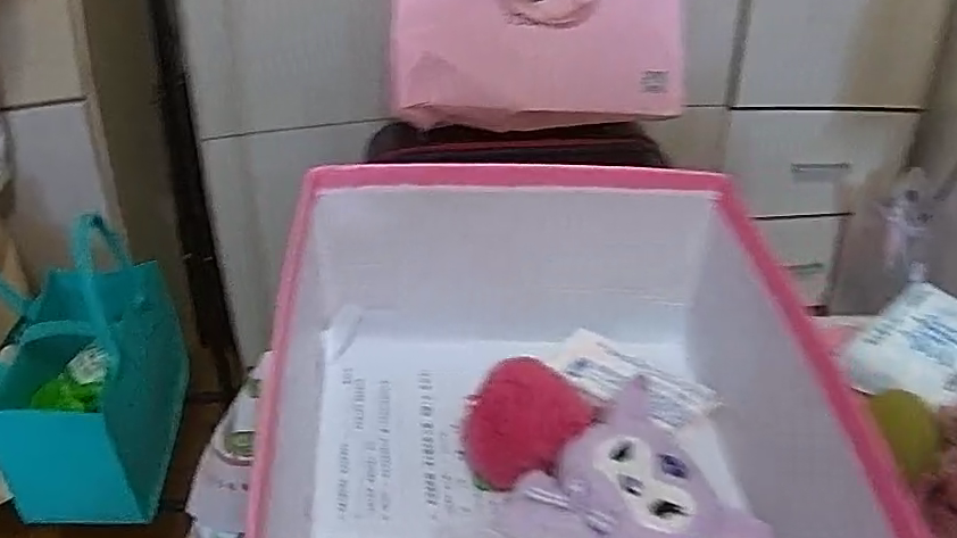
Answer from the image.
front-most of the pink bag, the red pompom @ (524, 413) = The red pompom
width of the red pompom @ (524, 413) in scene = 61 millimetres
